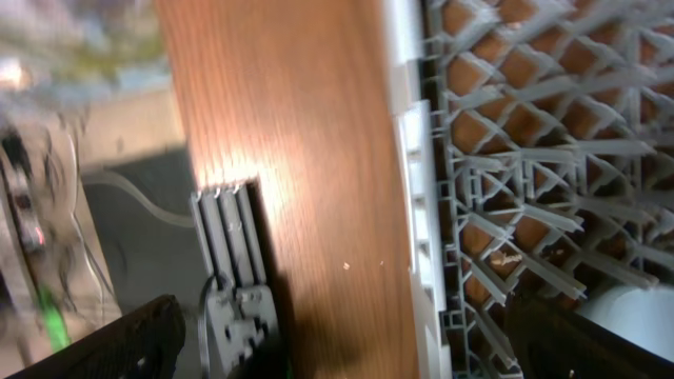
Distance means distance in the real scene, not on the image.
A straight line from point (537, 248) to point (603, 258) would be 5.7 centimetres long.
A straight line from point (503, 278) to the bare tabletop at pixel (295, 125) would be 26.5 centimetres long.
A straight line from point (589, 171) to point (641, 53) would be 11.2 centimetres long.
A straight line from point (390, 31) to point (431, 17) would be 6.5 centimetres long.
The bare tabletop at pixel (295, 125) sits 35.2 centimetres from the camera.
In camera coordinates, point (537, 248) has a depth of 33.9 centimetres.
